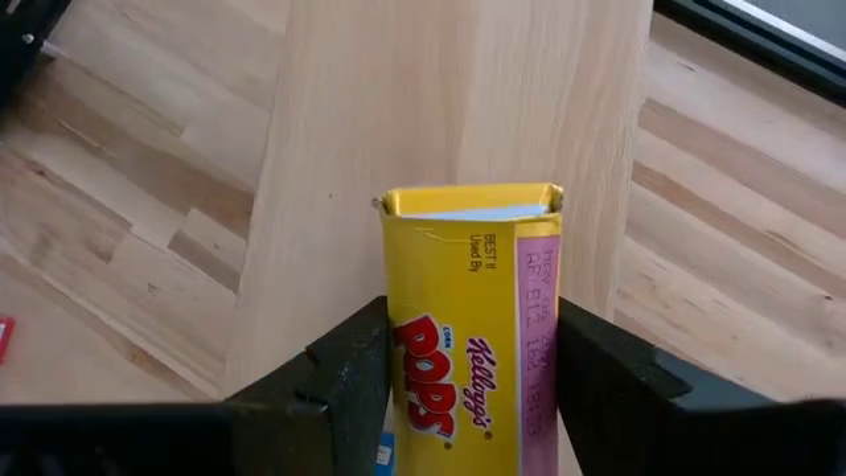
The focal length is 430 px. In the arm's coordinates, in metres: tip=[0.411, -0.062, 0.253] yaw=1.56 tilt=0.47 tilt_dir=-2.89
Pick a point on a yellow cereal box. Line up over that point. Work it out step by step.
Yellow cereal box: pixel (463, 304)
Going straight down, the gripper lands at: (474, 311)
Error right in the image ≈ -0.001 m
Error up in the image ≈ 0.003 m
Image right, in the arm's axes = (cos(yaw), sin(yaw)) = (cos(1.56), sin(1.56)) = (0.011, 1.000)
Image up, in the arm's axes = (-sin(yaw), cos(yaw)) = (-1.000, 0.011)
Move = error right × image right + error up × image up = -0.001 × (0.011, 1.000) + 0.003 × (-1.000, 0.011) = (-0.003, -0.001) m
Goal = tip + move = (0.411, -0.062) + (-0.003, -0.001) = (0.408, -0.063) m
Length of the move = √((-0.003)² + (-0.001)²) = 0.003 m
Lined up already (within 0.02 m)? 0.003 < 0.02, so yes
